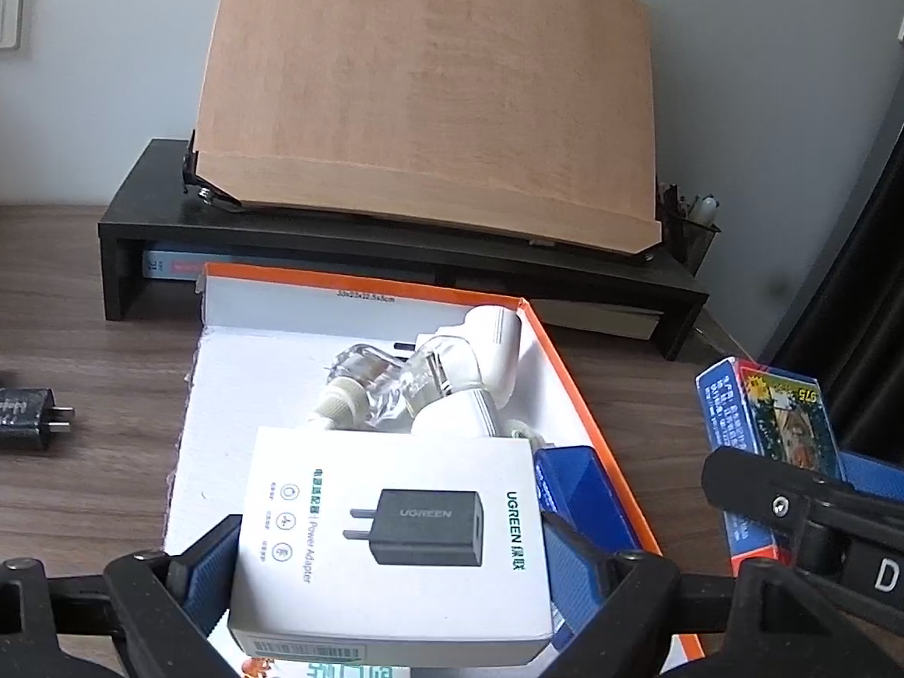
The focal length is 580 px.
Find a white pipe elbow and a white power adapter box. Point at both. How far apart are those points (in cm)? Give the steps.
White pipe elbow: pixel (492, 346), depth ~ 35.4 cm
White power adapter box: pixel (392, 537), depth ~ 13.1 cm
Difference in the image plane ~ 8.7 cm
Depth difference = 35.4 - 13.1 = 22.3 cm
Total distance = sqrt(difference in the image plane**2 + depth difference**2) = sqrt(8.7**2 + 22.3**2) = 23.9 cm
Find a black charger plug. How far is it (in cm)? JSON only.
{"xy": [14, 419], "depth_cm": 26.4}
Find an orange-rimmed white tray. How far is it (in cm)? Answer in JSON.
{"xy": [255, 344], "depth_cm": 38.5}
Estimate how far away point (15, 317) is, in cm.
35.7
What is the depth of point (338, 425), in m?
0.32
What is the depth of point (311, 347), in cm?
39.5
